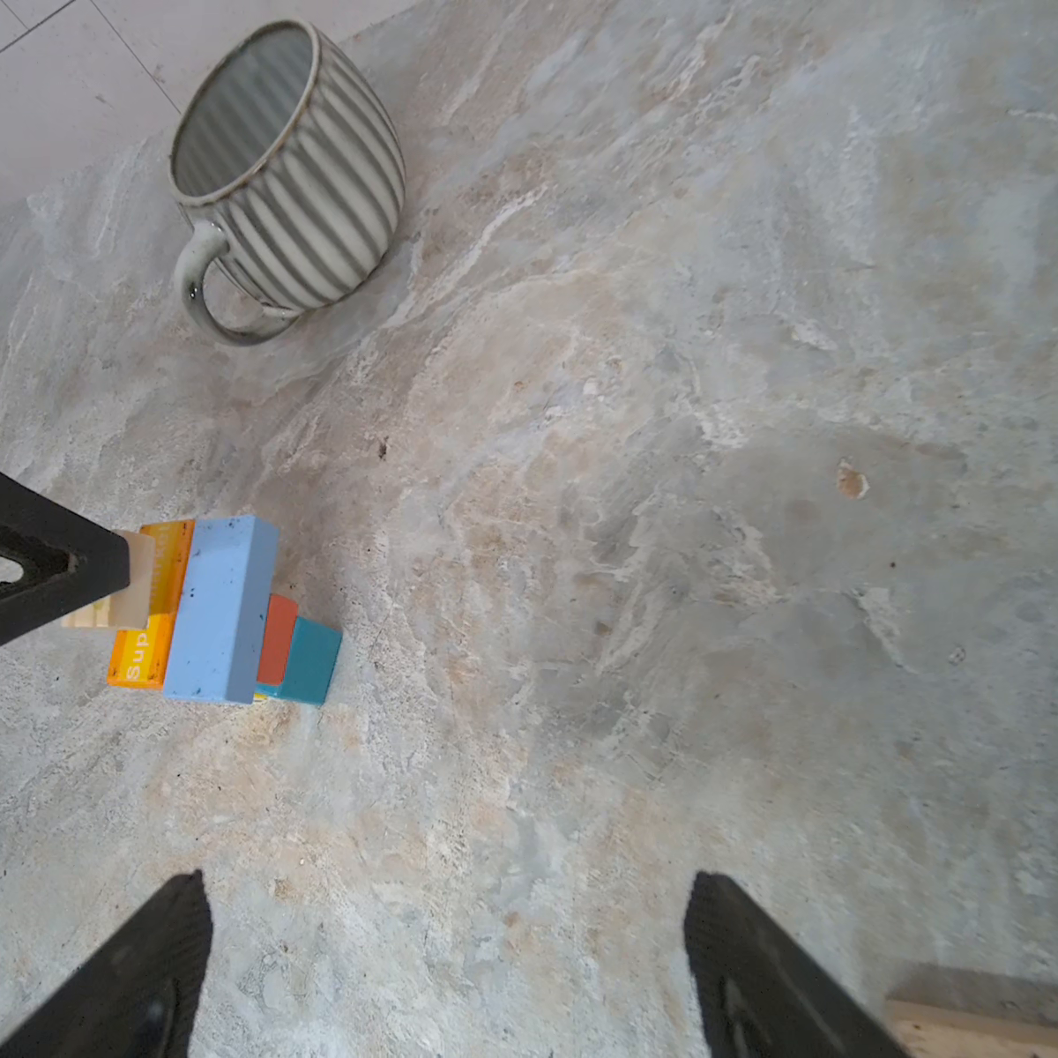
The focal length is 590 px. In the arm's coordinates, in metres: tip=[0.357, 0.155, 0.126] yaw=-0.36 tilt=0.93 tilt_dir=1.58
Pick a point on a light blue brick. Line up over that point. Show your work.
Light blue brick: pixel (224, 610)
Going straight down, the gripper lands at: (591, 864)
Error right in the picture: about -0.103 m
Error up in the picture: about 0.075 m
Picture right, in the arm's axes = (cos(yaw), sin(yaw)) = (cos(-0.36), sin(-0.36)) = (0.936, -0.352)
Picture up, in the arm's axes = (-sin(yaw), cos(yaw)) = (0.352, 0.936)
Move = error right * picture right + error up * picture up = -0.103 * (0.936, -0.352) + 0.075 * (0.352, 0.936) = (-0.070, 0.106) m
Goal = tip + move = (0.357, 0.155) + (-0.070, 0.106) = (0.287, 0.261) m
Distance to move = sqrt((-0.070)^2 + 0.106^2) = 0.127 m
Lined up already (within 0.02 m)? 0.127 >= 0.02, so no
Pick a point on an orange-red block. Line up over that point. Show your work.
Orange-red block: pixel (276, 637)
Going straight down, the gripper lands at: (591, 864)
Error right in the picture: about -0.098 m
Error up in the picture: about 0.071 m
Picture right, in the arm's axes = (cos(yaw), sin(yaw)) = (cos(-0.36), sin(-0.36)) = (0.936, -0.352)
Picture up, in the arm's axes = (-sin(yaw), cos(yaw)) = (0.352, 0.936)
Move = error right * picture right + error up * picture up = -0.098 * (0.936, -0.352) + 0.071 * (0.352, 0.936) = (-0.067, 0.101) m
Goal = tip + move = (0.357, 0.155) + (-0.067, 0.101) = (0.290, 0.256) m
Distance to move = sqrt((-0.067)^2 + 0.101^2) = 0.121 m
Lined up already (within 0.02 m)? 0.121 >= 0.02, so no
